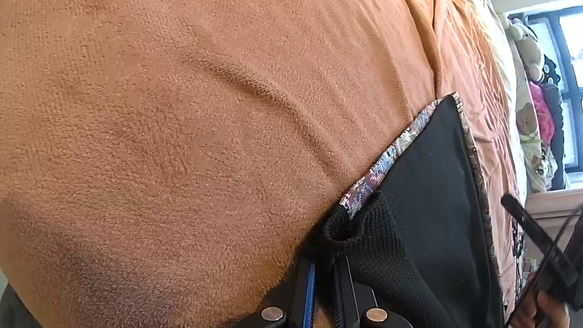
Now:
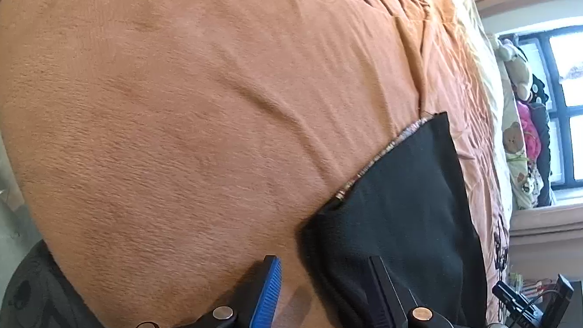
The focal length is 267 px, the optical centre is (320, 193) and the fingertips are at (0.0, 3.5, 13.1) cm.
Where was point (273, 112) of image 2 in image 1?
[260, 97]
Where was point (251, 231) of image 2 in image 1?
[235, 252]
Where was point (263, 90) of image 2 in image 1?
[247, 69]
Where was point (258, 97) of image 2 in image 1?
[241, 78]
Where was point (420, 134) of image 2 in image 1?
[436, 117]
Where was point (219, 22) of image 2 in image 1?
out of view
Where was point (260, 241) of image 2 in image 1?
[249, 263]
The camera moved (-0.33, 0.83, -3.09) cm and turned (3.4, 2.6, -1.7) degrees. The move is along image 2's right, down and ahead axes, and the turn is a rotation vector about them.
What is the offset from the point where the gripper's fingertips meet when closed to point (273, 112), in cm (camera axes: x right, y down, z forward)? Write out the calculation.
Match in image 1: (260, 97)
Lens distortion: small
With the camera's turn undone = (260, 97) rotated by (-3.4, -2.6, 1.7) degrees = (251, 112)
Shift in x = 251 - 273 = -22 px
Pixels from centre = 251 - 320 = -69 px
Depth = (focal length * move right - pixels from centre * move ahead) / shift = (267 * (-0.33) - (-69) * (-3.09)) / (-22) = (-88.11 - 213.21) / (-22) = -301.32 / (-22) = 13.7 cm
Right of the camera: about -2.6 cm
Down from the camera: about -4.3 cm
From the fingertips = (right, down, depth) - fingertips = (-2.6, -4.3, 13.7) - (0.0, 3.5, 13.1) = (-2.6, -7.8, 0.6) cm
Between the fingers? no
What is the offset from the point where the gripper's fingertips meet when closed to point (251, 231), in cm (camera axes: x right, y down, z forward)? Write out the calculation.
Match in image 1: (235, 252)
Lens distortion: small
With the camera's turn undone = (235, 252) rotated by (-3.4, -2.6, 1.7) degrees = (218, 267)
Shift in y = 267 - 231 = 36 px
Pixels from centre = 267 - 193 = 74 px
Depth = (focal length * move down - pixels from centre * move ahead) / shift = (267 * 0.83 - 74 * (-3.09)) / 36 = (221.61 - (-228.66)) / 36 = 450.27 / 36 = 12.5 cm
Right of the camera: about -3.4 cm
Down from the camera: about 1.8 cm
From the fingertips = (right, down, depth) - fingertips = (-3.4, 1.8, 12.5) - (0.0, 3.5, 13.1) = (-3.4, -1.7, -0.6) cm
Between the fingers? maybe
